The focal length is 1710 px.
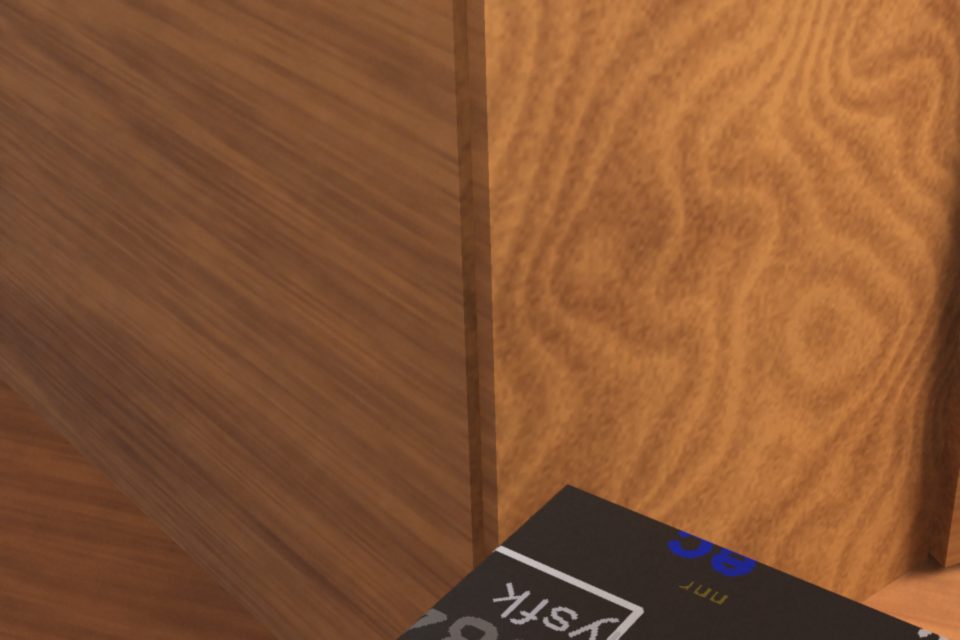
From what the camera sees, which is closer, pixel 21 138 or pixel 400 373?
pixel 400 373

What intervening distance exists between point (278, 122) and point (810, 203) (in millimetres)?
132

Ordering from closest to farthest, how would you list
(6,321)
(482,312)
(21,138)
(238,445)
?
(482,312), (238,445), (21,138), (6,321)

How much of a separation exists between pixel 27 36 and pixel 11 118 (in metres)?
0.042

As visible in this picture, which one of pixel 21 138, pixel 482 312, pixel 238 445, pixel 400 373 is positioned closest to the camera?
pixel 482 312

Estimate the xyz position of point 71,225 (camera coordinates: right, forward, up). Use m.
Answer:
(-0.127, 0.532, 0.029)

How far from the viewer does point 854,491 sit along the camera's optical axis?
49.5cm

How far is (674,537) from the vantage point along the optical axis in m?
0.265

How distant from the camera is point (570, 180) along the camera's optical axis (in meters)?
0.364

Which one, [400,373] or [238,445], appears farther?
[238,445]

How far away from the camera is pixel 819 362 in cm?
45.6

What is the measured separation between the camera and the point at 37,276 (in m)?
0.573

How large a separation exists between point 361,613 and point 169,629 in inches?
3.44

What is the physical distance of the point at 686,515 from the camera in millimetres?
444

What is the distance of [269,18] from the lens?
389mm

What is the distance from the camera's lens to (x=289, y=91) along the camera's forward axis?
1.291ft

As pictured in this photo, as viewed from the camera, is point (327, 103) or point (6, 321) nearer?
point (327, 103)

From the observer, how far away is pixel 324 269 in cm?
41.1

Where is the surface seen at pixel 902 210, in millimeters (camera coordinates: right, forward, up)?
(112, 452, 29)

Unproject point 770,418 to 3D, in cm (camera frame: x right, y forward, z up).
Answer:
(7.7, 45.1, -2.6)

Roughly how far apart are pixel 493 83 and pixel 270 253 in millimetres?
111

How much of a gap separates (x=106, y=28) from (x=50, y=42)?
0.041m

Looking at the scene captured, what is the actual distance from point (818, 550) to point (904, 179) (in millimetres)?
115
